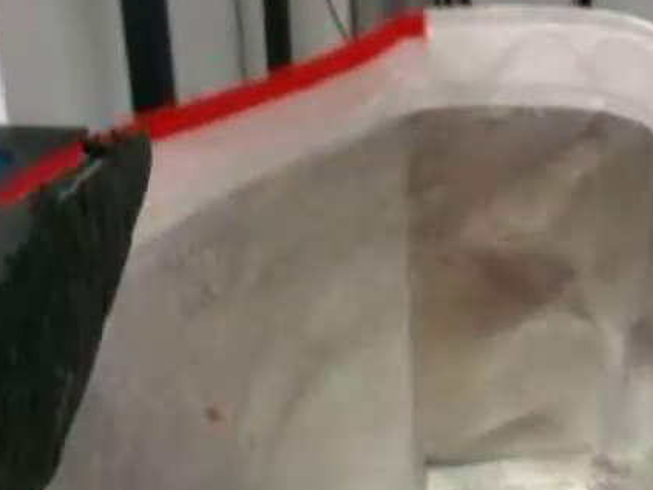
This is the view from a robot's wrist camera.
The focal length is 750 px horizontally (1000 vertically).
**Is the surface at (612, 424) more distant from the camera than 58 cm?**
Nope

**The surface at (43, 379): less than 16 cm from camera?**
Yep

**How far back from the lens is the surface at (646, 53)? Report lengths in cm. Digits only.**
29.2

